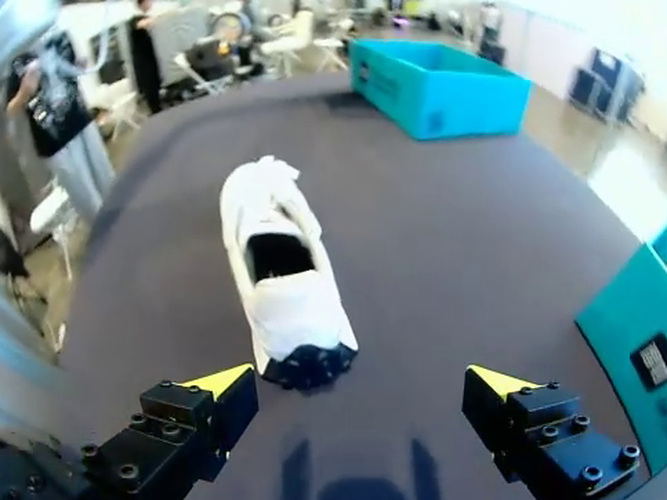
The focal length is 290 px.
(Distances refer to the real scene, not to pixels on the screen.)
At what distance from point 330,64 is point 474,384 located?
167.33 inches

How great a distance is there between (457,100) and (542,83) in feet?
19.024

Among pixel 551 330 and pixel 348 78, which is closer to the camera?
pixel 551 330

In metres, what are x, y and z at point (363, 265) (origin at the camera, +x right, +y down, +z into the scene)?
(0.034, 0.018, 0.322)

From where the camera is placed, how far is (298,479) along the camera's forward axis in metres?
0.180

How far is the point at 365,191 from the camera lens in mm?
409

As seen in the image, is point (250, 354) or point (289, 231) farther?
point (250, 354)

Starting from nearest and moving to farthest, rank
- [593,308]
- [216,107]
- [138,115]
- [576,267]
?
[593,308] → [576,267] → [216,107] → [138,115]

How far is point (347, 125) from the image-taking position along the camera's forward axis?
561 mm

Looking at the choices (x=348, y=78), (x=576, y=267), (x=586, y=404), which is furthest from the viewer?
(x=348, y=78)

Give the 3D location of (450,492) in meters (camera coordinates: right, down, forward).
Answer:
(0.090, 0.197, 0.160)

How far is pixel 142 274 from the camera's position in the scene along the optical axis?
0.329m

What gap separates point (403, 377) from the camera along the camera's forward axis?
236 millimetres

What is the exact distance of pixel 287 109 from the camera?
641 mm

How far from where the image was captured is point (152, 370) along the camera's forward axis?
9.61 inches

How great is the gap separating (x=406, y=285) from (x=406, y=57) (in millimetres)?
742

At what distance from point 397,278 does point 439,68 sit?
783 mm

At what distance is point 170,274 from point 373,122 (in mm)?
478

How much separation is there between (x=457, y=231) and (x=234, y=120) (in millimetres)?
567

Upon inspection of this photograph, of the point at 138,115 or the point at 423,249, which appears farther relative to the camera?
the point at 138,115

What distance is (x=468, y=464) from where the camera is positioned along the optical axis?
174 millimetres

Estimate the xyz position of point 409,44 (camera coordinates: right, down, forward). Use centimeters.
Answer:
(20.2, -60.2, 67.3)

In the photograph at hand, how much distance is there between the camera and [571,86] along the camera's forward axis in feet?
10.838
